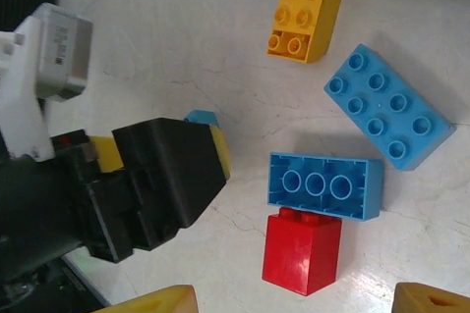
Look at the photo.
If you edit the photo so the red block at <302, 237> and the blue lego at <386, 109> trade places, would the blue lego at <386, 109> then be on the right or left of the red block at <302, 237>?
left
In the camera image, is it false that the blue lego at <386, 109> isn't on the red block at <302, 237>'s left?
no
